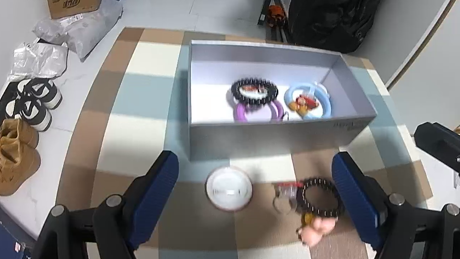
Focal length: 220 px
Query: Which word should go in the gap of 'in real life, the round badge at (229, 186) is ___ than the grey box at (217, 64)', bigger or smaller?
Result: smaller
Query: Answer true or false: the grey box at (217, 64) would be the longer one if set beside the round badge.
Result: true
